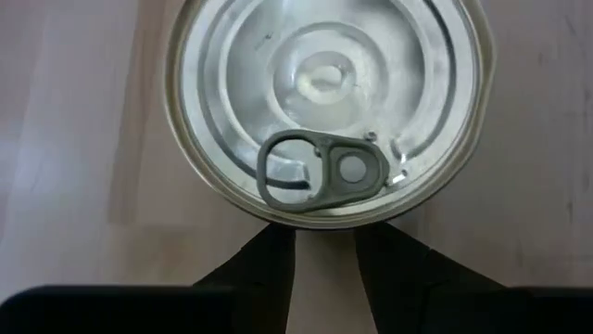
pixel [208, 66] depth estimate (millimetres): 90
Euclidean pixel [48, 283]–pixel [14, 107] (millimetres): 77
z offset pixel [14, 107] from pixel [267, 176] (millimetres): 44
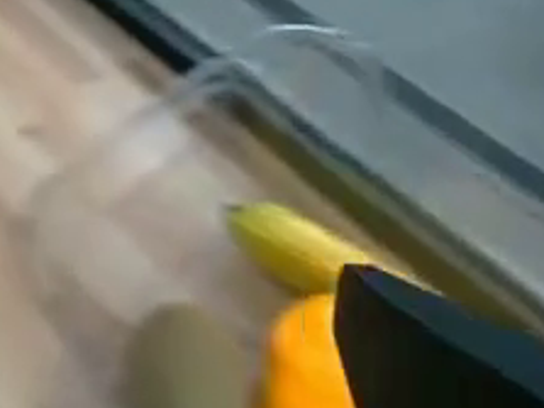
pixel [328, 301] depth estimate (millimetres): 313
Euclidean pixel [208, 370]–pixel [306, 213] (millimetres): 140
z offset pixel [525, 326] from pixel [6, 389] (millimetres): 72
